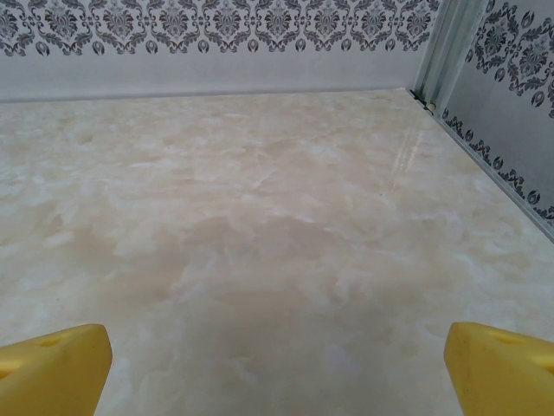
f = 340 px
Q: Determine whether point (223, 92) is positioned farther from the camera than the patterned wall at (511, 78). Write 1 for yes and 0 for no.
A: 1
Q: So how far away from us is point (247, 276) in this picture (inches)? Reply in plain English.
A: Point (247, 276) is at a depth of 8.7 in.
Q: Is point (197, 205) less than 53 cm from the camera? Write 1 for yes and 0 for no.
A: 1
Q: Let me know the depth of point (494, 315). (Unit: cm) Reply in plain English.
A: Along the camera's viewing axis, point (494, 315) is 20.7 cm out.
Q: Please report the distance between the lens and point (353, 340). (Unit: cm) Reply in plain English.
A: Point (353, 340) sits 19.3 cm from the camera.
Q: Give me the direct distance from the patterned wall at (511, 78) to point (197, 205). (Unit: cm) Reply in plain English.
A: From the patterned wall at (511, 78) to point (197, 205) it is 36.1 cm.
